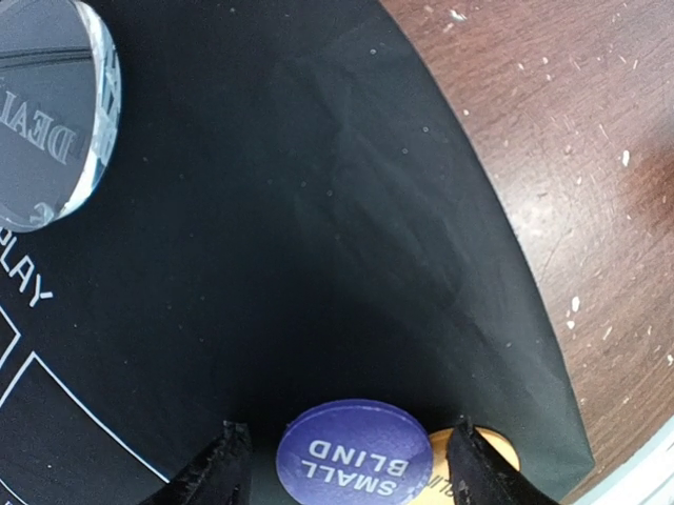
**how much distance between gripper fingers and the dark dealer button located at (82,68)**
The gap from the gripper tips to the dark dealer button located at (82,68) is around 11.9 centimetres.

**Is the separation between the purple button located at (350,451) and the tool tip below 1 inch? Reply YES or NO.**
YES

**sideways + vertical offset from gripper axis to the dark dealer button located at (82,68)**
To center the dark dealer button located at (82,68) on the tool axis, the gripper moves 6.0 centimetres left and 10.3 centimetres up.

